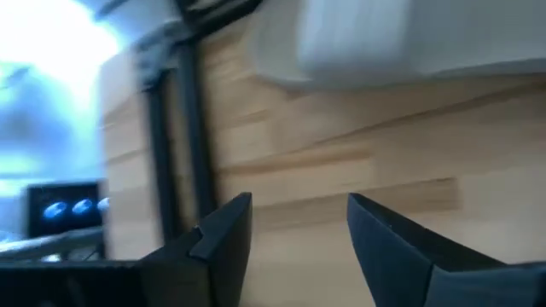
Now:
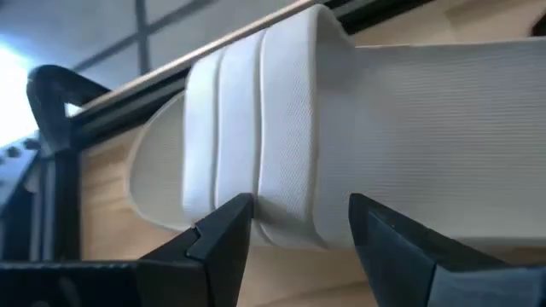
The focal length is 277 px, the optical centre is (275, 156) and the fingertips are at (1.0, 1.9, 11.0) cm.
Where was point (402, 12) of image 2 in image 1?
out of view
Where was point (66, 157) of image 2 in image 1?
[191, 42]
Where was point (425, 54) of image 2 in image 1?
out of view
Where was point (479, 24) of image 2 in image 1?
out of view
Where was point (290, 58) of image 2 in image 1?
out of view
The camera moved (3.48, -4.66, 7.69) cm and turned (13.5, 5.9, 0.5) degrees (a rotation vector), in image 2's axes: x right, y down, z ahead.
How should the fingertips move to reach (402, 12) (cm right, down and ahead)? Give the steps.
Match in image 1: out of view, so can't triangulate
Estimated depth ≈ 18.6 cm
Right of the camera = (x - centre x) * depth / focal length = (402 - 275) * 18.6 / 277 = 8.5 cm
Down from the camera = (y - centre y) * depth / focal length = (12 - 156) * 18.6 / 277 = -9.7 cm
From the fingertips = (right, down, depth) - fingertips = (8.5, -9.7, 18.6) - (1.0, 1.9, 11.0) = (7.5, -11.6, 7.6) cm
Would closing now pinch that exact spot? no
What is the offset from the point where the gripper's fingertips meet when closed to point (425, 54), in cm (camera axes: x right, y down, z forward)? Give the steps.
Match in image 1: out of view, so can't triangulate
Estimated depth ≈ 14.6 cm
Right of the camera = (x - centre x) * depth / focal length = (425 - 275) * 14.6 / 277 = 7.9 cm
Down from the camera = (y - centre y) * depth / focal length = (54 - 156) * 14.6 / 277 = -5.4 cm
From the fingertips = (right, down, depth) - fingertips = (7.9, -5.4, 14.6) - (1.0, 1.9, 11.0) = (6.9, -7.3, 3.6) cm
Would closing now pinch that exact spot? no
